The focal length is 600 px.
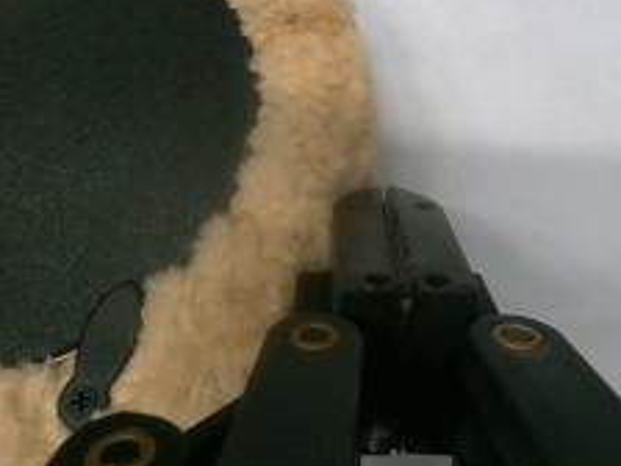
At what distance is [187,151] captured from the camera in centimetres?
12.4

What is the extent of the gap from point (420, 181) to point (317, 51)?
0.117ft

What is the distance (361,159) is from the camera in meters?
0.115

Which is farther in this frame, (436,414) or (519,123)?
(519,123)

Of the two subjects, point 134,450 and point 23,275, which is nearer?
point 134,450

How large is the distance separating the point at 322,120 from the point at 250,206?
0.023m

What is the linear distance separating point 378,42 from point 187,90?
49mm

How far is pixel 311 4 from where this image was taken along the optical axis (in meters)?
0.136

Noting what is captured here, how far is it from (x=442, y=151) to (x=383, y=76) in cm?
2.5

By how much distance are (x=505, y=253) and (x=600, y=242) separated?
0.061ft

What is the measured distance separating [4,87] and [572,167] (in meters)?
0.134

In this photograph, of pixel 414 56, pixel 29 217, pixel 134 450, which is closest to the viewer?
pixel 134 450

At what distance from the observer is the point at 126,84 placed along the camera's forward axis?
140 millimetres

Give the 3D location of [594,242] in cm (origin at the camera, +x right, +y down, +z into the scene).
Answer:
(5.8, 0.2, 12.1)

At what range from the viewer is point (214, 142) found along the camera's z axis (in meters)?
0.123

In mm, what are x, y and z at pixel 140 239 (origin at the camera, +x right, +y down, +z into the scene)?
(-32, 1, 115)

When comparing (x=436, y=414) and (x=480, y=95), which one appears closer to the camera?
(x=436, y=414)

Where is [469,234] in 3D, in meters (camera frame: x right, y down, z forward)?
(0.034, 0.000, 0.127)

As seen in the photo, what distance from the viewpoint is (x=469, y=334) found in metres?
0.073

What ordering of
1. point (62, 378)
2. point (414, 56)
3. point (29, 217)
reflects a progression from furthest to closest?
point (414, 56) → point (29, 217) → point (62, 378)

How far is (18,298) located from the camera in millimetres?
113

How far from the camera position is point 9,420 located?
0.329 feet

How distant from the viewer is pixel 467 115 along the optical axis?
0.452ft
